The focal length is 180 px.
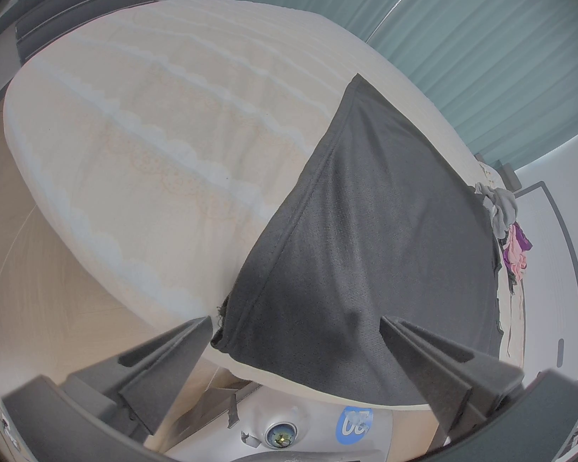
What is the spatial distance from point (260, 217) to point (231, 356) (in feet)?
0.284

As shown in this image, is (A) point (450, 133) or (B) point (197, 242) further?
(A) point (450, 133)

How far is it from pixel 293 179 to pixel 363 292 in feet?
0.327

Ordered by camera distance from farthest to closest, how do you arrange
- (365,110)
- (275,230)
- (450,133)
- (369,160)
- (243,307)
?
1. (450,133)
2. (365,110)
3. (369,160)
4. (275,230)
5. (243,307)

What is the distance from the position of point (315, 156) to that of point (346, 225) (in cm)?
6.6

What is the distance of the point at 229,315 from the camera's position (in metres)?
0.092

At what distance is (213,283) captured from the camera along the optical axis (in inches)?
3.79

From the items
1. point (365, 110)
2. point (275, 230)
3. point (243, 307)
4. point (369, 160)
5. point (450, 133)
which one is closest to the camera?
point (243, 307)

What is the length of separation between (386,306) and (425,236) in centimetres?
11.3

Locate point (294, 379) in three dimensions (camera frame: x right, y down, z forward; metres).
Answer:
(0.003, 0.096, 0.098)

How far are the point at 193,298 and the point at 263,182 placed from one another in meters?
0.087

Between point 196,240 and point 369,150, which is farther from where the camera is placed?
point 369,150

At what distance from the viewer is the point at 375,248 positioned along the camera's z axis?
0.142 m

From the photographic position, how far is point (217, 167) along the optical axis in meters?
0.117

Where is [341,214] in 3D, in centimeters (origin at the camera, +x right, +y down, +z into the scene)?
(4.1, -1.3, 14.0)

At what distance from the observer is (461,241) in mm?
237

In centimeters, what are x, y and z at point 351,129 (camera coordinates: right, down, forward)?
(7.2, -11.8, 19.0)

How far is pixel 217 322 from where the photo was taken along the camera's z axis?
0.093m

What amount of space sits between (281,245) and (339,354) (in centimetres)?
8.4

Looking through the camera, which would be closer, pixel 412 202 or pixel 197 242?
pixel 197 242

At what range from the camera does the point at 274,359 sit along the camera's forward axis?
96mm

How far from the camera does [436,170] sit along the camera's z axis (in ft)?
0.916

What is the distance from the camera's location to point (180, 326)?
7.3 centimetres
